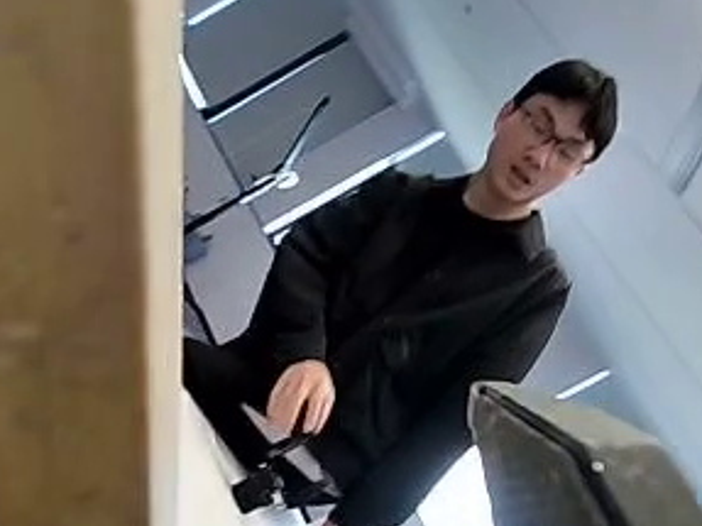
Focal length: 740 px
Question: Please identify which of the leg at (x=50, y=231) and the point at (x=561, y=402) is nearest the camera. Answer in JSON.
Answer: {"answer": "leg at (x=50, y=231)"}

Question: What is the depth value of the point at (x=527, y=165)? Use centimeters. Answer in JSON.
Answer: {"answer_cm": 122}

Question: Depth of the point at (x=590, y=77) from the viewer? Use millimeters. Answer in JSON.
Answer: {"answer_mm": 1224}

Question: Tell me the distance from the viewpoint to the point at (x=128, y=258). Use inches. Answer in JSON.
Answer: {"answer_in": 2}

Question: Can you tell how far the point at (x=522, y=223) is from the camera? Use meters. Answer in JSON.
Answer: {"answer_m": 1.26}

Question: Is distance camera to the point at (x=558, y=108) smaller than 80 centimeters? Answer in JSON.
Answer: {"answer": false}

